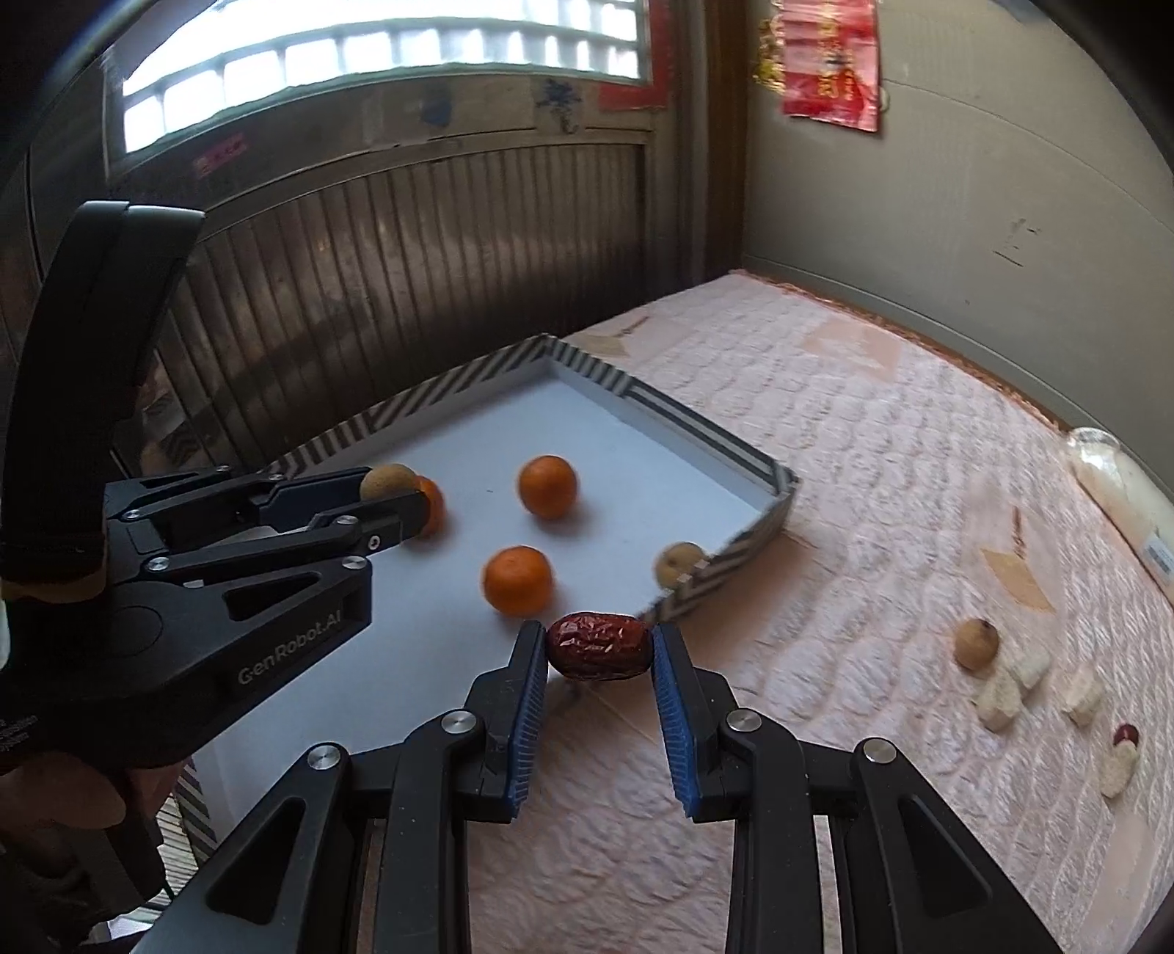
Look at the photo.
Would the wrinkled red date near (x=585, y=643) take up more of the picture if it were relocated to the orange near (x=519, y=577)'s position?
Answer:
No.
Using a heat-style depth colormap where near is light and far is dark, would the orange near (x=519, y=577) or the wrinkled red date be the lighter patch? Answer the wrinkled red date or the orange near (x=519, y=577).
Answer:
The wrinkled red date.
